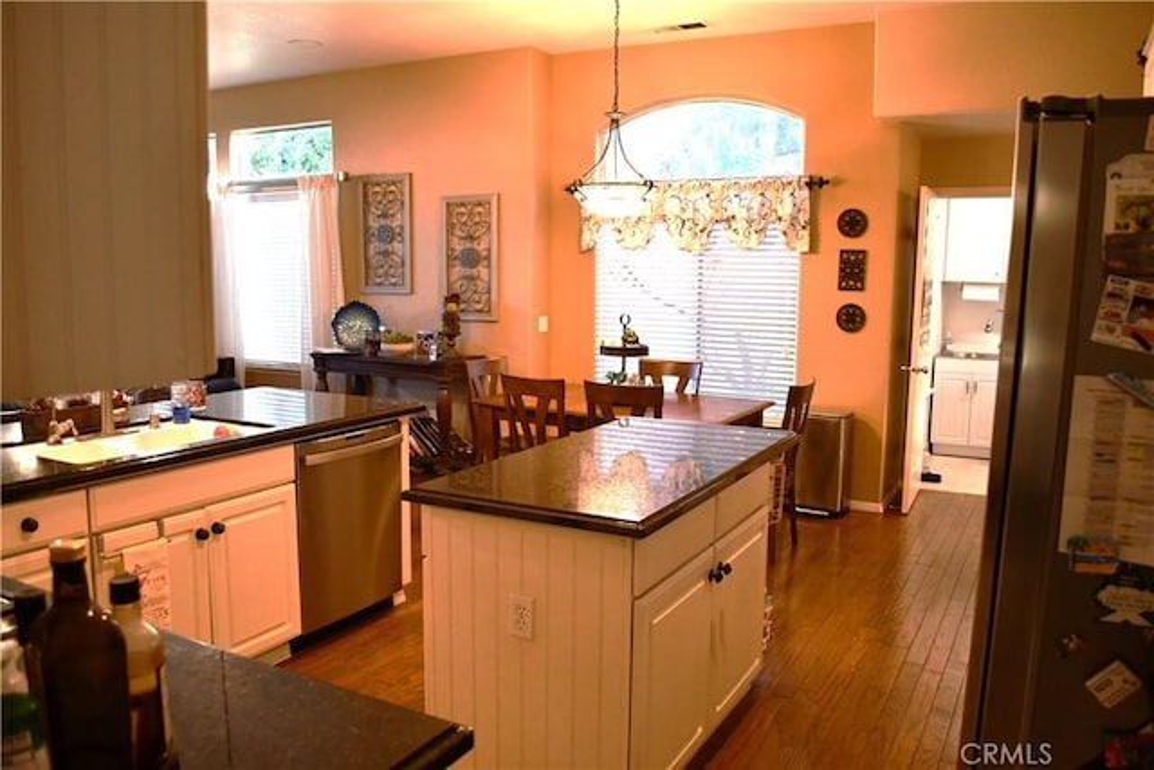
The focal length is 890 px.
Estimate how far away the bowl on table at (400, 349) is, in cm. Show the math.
Endpoints: (381, 349), (415, 348)
Physical size: about 26.0 cm
Apparent size = sqrt((415 - 381)^2 + (349 - 348)^2) = 34 px
Depth = focal length * physical size / apparent size = 890 * 26.0 / 34 = 680.6 cm
